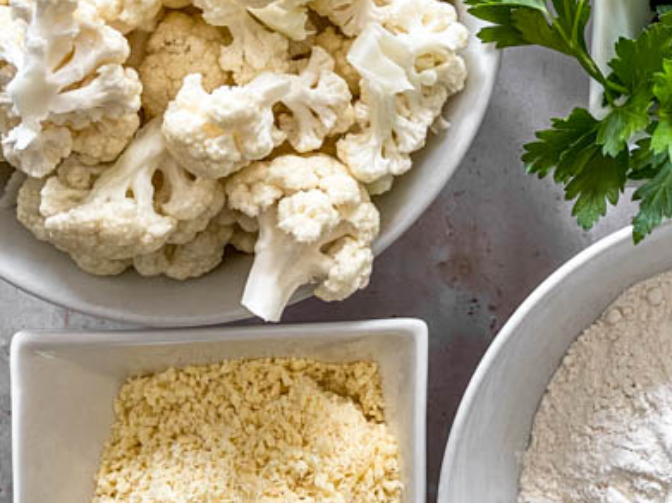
What's the end-to-end length of the cauliflower head piece near x=122, y=206? Use a full sentence.

The actual length of the cauliflower head piece near x=122, y=206 is close to 53 mm.

How much is the distance from the cauliflower floret near x=401, y=86 to the cauliflower head piece near x=122, y=206? Use a full sentence.

The distance separating the cauliflower floret near x=401, y=86 and the cauliflower head piece near x=122, y=206 is roughly 79 mm.

Before I go further, how long is the cauliflower floret near x=401, y=86? Use a full sentence.

Measured along its longest side, the cauliflower floret near x=401, y=86 is about 52 mm.

